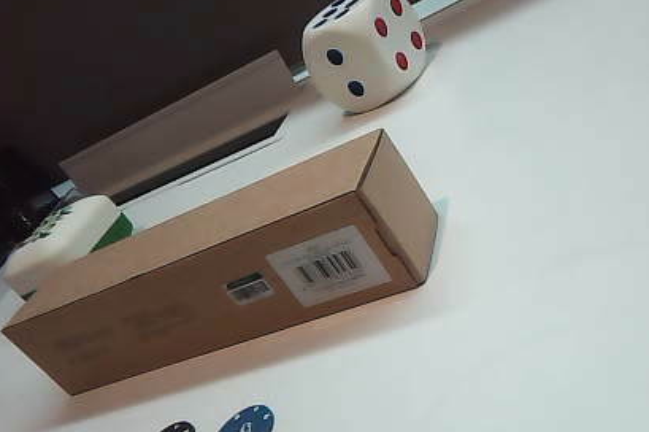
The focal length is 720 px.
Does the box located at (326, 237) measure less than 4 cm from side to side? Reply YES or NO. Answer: NO
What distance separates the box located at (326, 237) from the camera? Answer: 37.5 cm
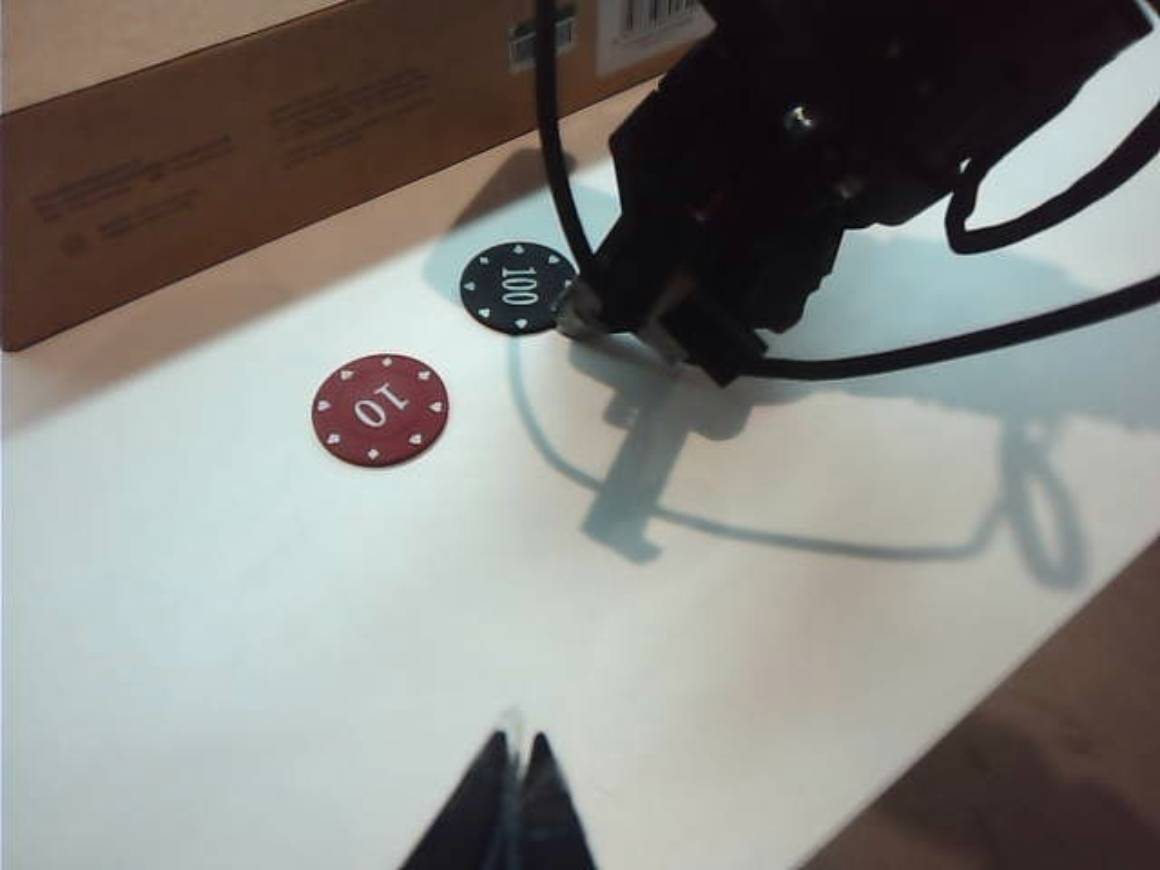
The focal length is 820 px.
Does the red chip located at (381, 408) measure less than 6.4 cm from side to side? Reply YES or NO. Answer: YES
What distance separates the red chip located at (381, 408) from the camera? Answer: 23.7 cm
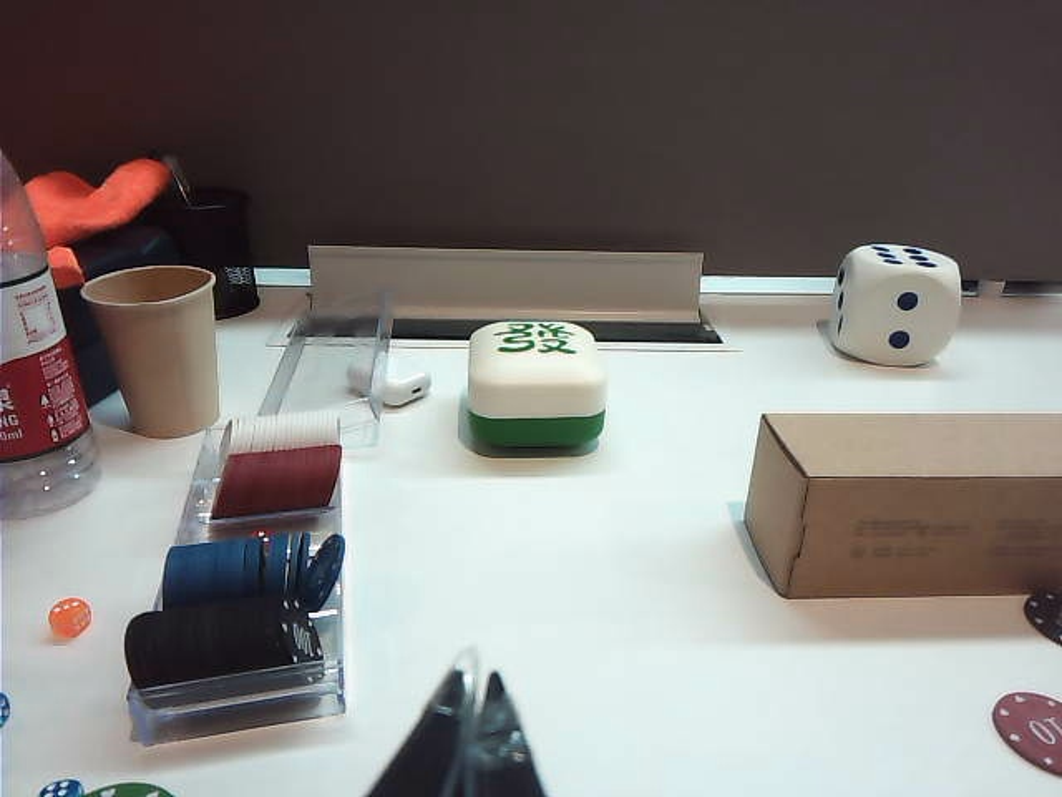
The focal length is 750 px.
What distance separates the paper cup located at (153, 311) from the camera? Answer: 44.1 cm
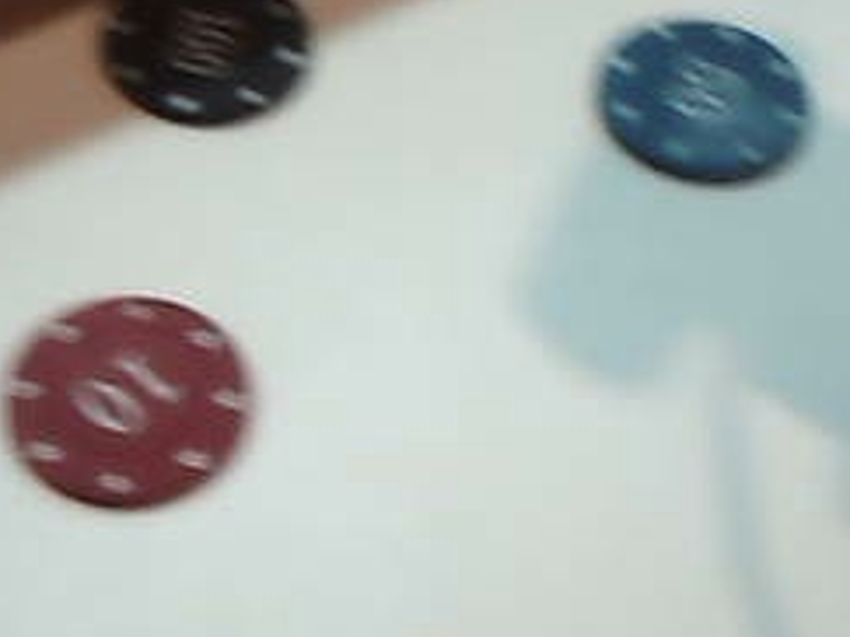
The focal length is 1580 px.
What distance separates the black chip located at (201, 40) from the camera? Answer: 29.0 cm
